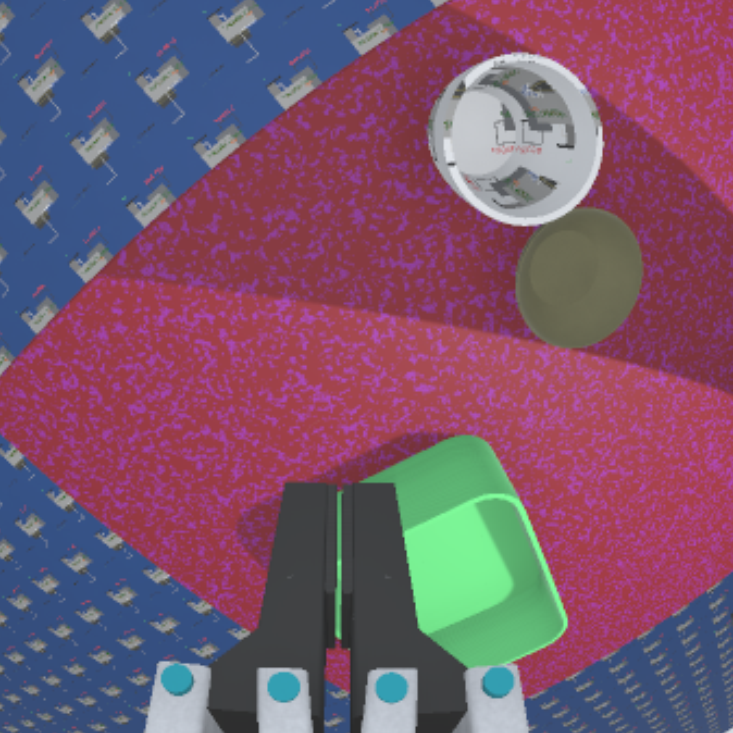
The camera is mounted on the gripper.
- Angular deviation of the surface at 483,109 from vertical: 90 deg
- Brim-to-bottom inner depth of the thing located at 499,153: 0.075 metres
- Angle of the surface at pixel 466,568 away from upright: 90 deg
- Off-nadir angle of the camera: 27 deg
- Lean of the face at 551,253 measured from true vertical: 88 deg
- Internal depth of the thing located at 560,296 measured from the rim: 0.026 metres
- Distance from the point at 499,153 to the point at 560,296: 0.108 metres
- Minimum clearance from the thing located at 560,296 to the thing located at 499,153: 0.026 metres
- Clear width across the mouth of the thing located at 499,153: 0.076 metres
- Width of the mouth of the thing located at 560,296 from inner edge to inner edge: 0.092 metres
